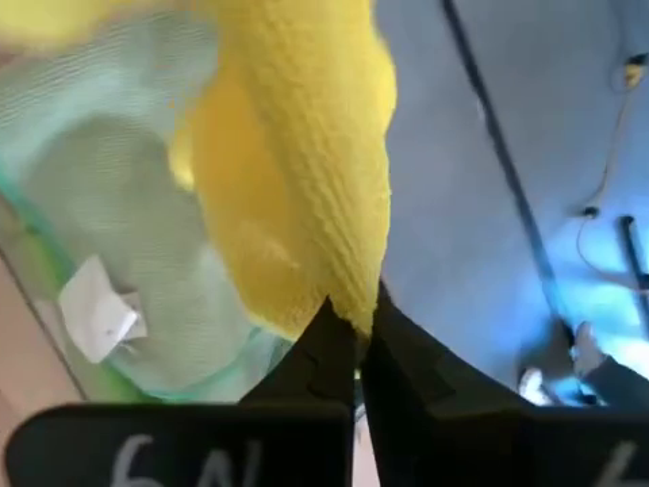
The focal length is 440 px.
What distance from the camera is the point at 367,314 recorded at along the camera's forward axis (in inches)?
3.53

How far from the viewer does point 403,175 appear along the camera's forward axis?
149.7 cm

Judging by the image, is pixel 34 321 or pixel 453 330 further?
pixel 453 330

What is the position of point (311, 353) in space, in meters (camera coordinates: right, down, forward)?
(-0.002, 0.018, 0.071)

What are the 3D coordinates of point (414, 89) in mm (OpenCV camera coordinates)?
(303, -520, 1496)

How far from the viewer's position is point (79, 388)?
0.911 ft

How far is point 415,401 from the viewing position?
0.198 ft

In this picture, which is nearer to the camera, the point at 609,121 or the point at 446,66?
the point at 446,66

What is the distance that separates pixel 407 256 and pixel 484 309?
0.471 metres

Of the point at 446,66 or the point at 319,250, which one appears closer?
the point at 319,250

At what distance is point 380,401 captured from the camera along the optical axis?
6.8 centimetres

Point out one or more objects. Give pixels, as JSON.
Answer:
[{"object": "pale towel", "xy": [130, 244]}]

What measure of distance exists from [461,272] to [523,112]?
28.09 inches

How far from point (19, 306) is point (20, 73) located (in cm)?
13.7

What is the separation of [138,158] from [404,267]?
4.420ft

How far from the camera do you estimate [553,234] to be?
197.0cm

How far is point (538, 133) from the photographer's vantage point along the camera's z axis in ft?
6.126

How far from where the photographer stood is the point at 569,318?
2080mm
